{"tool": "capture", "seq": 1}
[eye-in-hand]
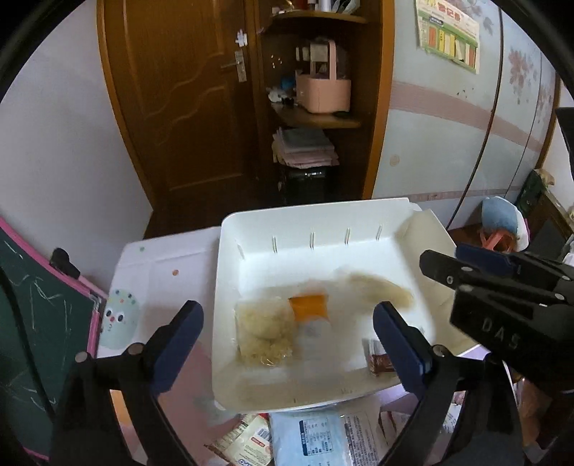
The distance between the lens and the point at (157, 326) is 27.5 centimeters.
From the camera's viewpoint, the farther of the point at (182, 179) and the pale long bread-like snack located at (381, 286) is the point at (182, 179).
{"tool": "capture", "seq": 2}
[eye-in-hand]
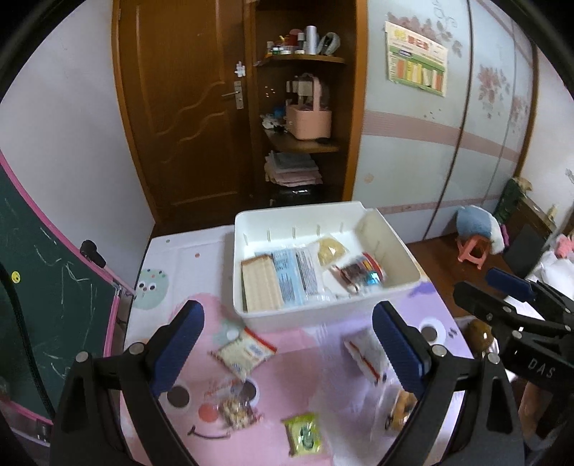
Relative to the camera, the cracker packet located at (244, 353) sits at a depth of 30.8 centimeters.
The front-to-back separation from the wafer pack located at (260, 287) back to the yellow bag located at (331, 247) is 9.5 centimeters.
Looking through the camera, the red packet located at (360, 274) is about 41.5 centimeters away.
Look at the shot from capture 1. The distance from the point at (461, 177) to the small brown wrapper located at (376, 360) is 121.5 centimeters.
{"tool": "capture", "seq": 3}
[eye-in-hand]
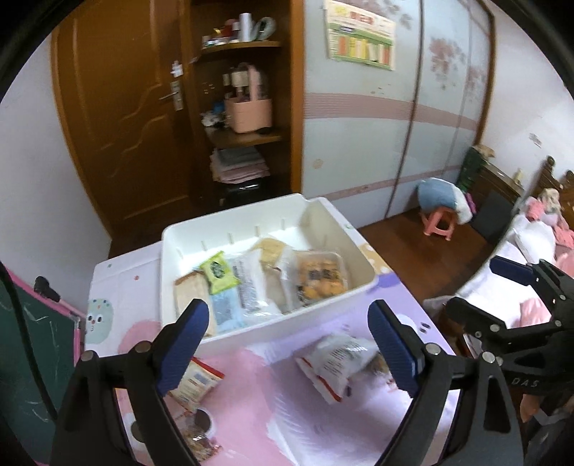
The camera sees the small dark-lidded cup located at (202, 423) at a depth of 22.1 centimeters.
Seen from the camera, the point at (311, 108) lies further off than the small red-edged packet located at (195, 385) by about 51.7 centimeters.
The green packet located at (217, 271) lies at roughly 33.6 centimeters from the camera.
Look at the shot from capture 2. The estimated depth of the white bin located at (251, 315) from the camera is 29.3 centimeters.
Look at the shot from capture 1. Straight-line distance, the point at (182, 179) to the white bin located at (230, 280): 131.3 centimeters.
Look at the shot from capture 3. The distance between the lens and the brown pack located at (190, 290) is 32.2 centimeters.
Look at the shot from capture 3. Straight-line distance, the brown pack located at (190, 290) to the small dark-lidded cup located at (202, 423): 21.1 centimeters.
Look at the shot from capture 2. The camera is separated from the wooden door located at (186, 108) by 108.6 centimeters.
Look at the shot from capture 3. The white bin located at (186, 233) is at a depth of 40.4 centimeters.
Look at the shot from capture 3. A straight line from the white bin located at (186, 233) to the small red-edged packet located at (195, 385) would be 27.9 centimeters long.
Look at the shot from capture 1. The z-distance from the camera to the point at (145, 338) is 26.0 centimeters.
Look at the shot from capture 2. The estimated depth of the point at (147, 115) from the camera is 103.4 centimeters.
